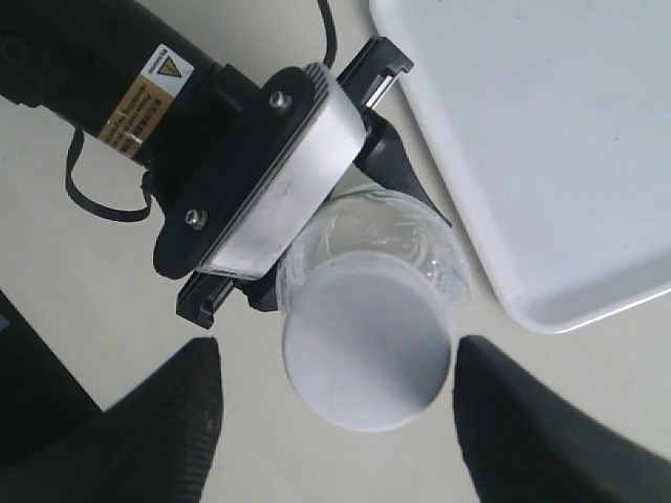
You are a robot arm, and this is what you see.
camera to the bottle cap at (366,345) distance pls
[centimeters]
11.6 centimeters

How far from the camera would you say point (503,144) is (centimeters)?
33.2 centimeters

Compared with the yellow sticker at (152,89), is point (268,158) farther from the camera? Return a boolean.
false

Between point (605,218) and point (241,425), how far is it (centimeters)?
27.4 centimeters

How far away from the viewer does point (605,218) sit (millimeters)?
324 millimeters

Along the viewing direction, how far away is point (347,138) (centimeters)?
16.1 centimeters

